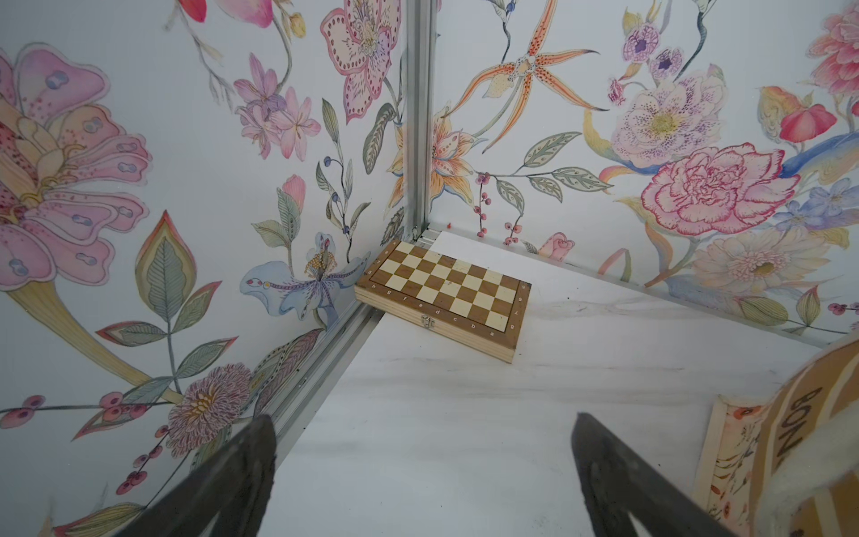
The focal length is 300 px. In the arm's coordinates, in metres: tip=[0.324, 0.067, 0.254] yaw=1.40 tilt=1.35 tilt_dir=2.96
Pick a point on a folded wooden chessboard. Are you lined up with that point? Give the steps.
Folded wooden chessboard: pixel (446, 293)
Where the gripper would land if it went straight down: below the picture
Error right in the picture: about 0.039 m
Error up in the picture: about 0.269 m
Picture right, in the arm's axes = (cos(yaw), sin(yaw)) = (cos(1.40), sin(1.40)) = (0.170, 0.985)
Picture up, in the arm's axes = (-sin(yaw), cos(yaw)) = (-0.985, 0.170)
Move = error right * picture right + error up * picture up = 0.039 * (0.170, 0.985) + 0.269 * (-0.985, 0.170) = (-0.258, 0.084) m
Target = tip + move = (0.324, 0.067) + (-0.258, 0.084) = (0.066, 0.151) m
Distance to move = sqrt((-0.258)^2 + 0.084^2) = 0.271 m
Lined up (within 0.02 m)? 0.271 >= 0.02, so no
